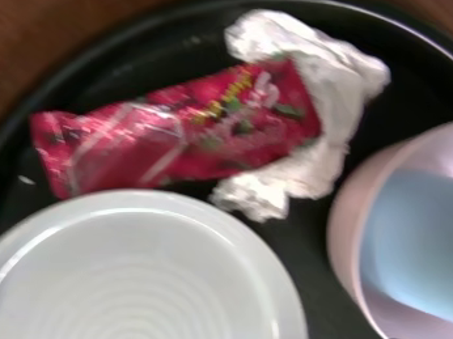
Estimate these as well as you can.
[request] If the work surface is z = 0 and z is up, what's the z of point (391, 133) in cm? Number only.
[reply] 0.0
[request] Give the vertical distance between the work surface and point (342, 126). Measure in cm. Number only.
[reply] 2.5
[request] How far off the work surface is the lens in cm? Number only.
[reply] 22.4
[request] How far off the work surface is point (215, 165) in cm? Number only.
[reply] 2.8
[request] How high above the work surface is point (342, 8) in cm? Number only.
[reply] 2.2
